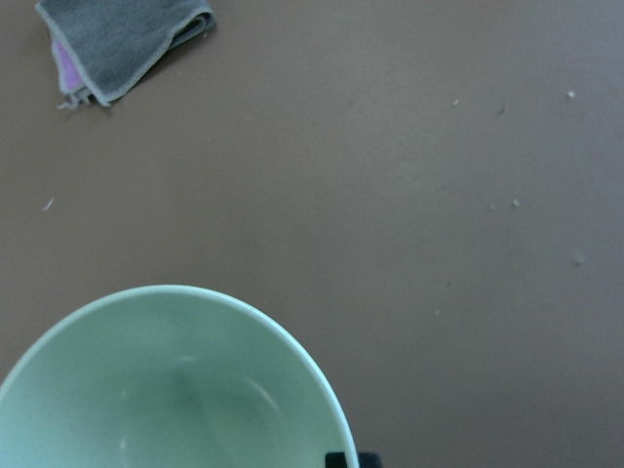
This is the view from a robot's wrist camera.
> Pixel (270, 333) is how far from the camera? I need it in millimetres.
I'd say 203 mm.
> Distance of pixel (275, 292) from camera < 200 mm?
no
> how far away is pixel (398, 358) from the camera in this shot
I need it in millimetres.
Looks like 224 mm.
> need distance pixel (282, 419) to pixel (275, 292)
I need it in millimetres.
I'd say 71 mm.
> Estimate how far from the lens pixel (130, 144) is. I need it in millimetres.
About 315 mm from the camera.
